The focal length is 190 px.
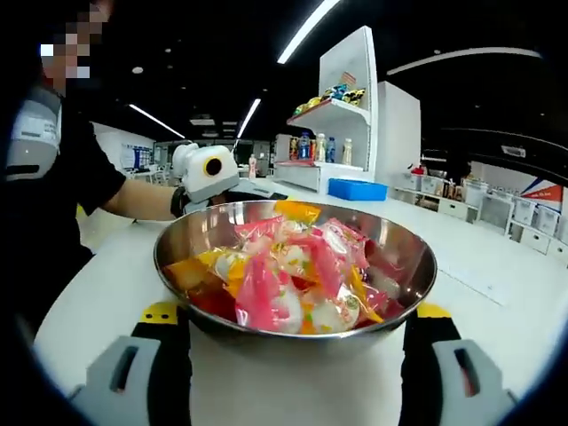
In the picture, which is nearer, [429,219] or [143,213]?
[143,213]

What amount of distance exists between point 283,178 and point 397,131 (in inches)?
88.19

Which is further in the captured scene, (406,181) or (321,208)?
(406,181)

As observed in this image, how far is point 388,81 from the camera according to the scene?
2479 mm

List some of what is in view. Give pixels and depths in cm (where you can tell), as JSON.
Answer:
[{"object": "steel bowl", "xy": [177, 244], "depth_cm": 12.6}, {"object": "marshmallows", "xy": [293, 275]}, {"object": "white tabletop", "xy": [497, 266]}]

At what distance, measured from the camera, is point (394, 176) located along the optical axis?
2596 millimetres

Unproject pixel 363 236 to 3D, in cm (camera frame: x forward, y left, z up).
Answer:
(18.4, -7.4, -2.4)

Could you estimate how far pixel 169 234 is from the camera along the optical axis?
0.12 m

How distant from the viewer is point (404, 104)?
2.41 m

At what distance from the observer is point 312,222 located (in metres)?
0.22

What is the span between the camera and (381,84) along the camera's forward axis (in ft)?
7.41

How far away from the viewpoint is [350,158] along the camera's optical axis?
1095 millimetres

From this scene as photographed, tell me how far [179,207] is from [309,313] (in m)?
0.30

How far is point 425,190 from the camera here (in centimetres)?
201.2

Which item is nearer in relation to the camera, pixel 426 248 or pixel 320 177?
pixel 426 248

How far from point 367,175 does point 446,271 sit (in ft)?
3.06

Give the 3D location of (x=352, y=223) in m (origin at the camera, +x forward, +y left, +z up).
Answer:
(0.202, -0.068, -0.011)

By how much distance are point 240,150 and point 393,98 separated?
515.5 centimetres
